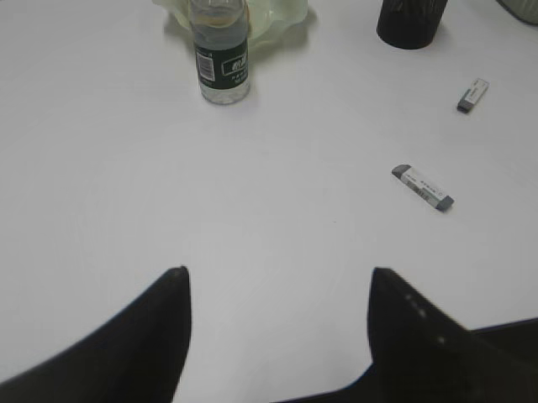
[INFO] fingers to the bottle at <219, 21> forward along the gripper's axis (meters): 0.34
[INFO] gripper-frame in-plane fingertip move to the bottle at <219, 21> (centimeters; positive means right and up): -5, 8
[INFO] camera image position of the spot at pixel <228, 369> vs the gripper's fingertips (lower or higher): lower
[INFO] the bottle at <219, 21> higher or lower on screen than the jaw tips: higher
